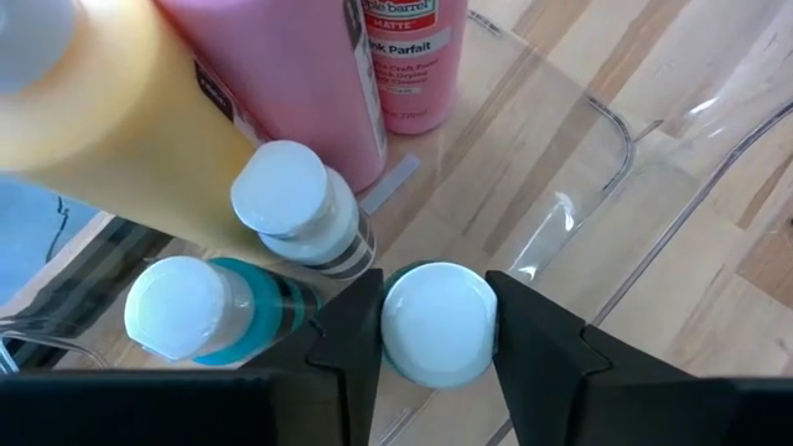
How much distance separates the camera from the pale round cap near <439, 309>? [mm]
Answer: 90
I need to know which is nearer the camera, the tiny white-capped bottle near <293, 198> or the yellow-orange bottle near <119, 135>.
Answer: yellow-orange bottle
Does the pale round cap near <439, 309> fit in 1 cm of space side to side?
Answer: no
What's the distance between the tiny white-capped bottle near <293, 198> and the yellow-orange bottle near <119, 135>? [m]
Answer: 0.043
